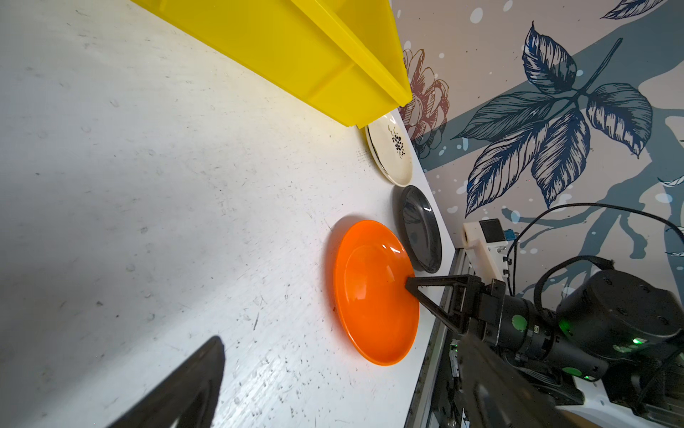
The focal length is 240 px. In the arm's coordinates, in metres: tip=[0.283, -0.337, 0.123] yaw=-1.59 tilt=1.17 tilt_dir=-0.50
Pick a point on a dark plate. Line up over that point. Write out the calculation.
Dark plate: at (421, 230)
Going straight down, the gripper lands at: (216, 348)
Error right in the picture ≈ 0.334 m
Error up in the picture ≈ 0.178 m
Picture right, in the arm's axes = (cos(yaw), sin(yaw)) = (cos(-1.59), sin(-1.59)) = (-0.019, -1.000)
Picture up, in the arm's axes = (-sin(yaw), cos(yaw)) = (1.000, -0.019)
Move = error right · picture right + error up · picture up = 0.334 · (-0.019, -1.000) + 0.178 · (1.000, -0.019) = (0.172, -0.337) m
Goal = tip + move = (0.283, -0.337) + (0.172, -0.337) = (0.455, -0.674) m
Distance to move = √(0.172² + (-0.337)²) = 0.378 m
Lined up before moving (within 0.02 m)? 0.378 ≥ 0.02, so no
